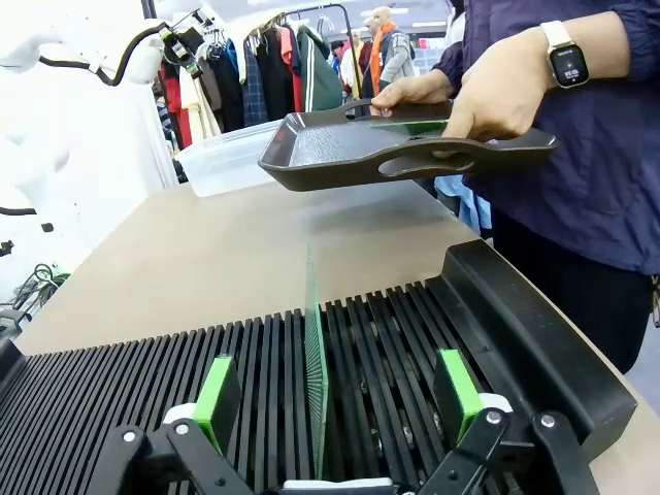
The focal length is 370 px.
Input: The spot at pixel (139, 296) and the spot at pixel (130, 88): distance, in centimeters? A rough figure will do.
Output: roughly 185 cm
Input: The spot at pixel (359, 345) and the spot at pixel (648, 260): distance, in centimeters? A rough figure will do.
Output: roughly 32 cm
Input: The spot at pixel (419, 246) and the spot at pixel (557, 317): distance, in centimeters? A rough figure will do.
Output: roughly 21 cm
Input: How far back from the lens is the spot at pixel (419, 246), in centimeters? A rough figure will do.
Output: roughly 38 cm
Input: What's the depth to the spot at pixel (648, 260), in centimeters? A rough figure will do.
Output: roughly 28 cm
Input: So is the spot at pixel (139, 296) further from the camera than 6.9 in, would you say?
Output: yep
